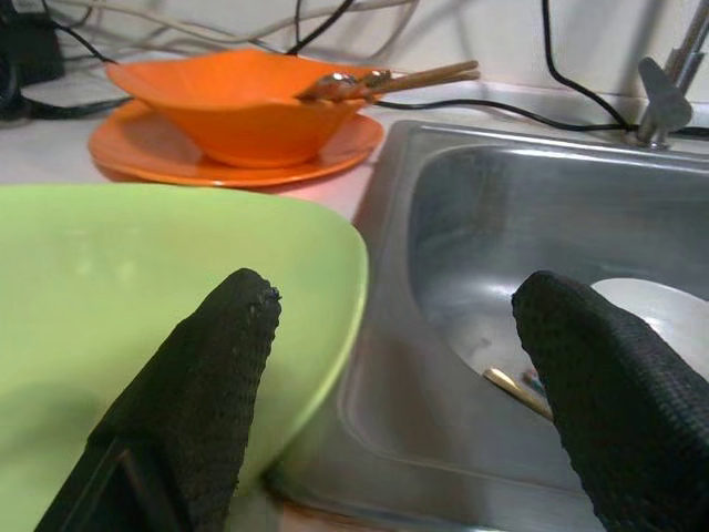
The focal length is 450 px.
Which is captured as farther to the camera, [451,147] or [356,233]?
[451,147]

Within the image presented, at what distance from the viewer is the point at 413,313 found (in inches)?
8.00

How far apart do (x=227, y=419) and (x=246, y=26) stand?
53.9 centimetres

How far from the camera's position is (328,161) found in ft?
1.11

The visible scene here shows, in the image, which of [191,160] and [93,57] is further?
[93,57]

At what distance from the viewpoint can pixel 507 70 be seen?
50.1 cm

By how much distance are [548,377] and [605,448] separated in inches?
0.81

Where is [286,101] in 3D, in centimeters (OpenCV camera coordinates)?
(-4.1, -9.5, 25.6)

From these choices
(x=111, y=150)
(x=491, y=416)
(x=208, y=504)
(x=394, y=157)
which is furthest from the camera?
(x=394, y=157)

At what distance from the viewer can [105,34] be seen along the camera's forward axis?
55.2 centimetres

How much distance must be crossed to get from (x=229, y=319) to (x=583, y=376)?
6.2 centimetres

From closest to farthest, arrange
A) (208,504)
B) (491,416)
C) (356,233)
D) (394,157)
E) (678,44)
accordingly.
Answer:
(208,504)
(491,416)
(356,233)
(394,157)
(678,44)

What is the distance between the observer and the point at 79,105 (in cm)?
42.0

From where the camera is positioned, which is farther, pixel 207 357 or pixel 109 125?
pixel 109 125

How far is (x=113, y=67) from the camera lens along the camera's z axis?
0.30 metres

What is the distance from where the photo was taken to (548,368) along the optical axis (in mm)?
89

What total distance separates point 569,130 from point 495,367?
27.3 cm

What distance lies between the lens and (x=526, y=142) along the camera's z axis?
1.453ft

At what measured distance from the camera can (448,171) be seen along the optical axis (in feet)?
1.35

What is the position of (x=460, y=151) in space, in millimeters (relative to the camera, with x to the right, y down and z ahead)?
(96, -109, 418)

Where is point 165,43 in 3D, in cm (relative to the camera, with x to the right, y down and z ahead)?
(-23.1, -27.1, 53.6)

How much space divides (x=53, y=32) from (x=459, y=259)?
531 millimetres

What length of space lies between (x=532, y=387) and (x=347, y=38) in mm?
426
